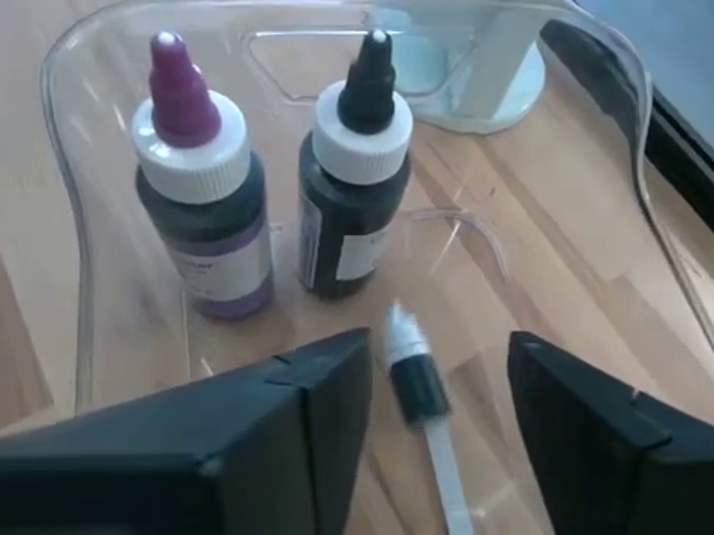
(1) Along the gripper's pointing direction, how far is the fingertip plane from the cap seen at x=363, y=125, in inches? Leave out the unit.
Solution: 1.5
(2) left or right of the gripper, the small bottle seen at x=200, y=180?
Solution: left
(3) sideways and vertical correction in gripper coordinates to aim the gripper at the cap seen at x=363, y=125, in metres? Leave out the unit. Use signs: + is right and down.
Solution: (-0.020, -0.046)
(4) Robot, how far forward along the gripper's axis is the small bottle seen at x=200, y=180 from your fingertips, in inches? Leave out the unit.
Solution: 1.0
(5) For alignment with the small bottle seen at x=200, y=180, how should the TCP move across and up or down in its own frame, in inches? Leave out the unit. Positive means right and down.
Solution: (-2.4, -1.3)
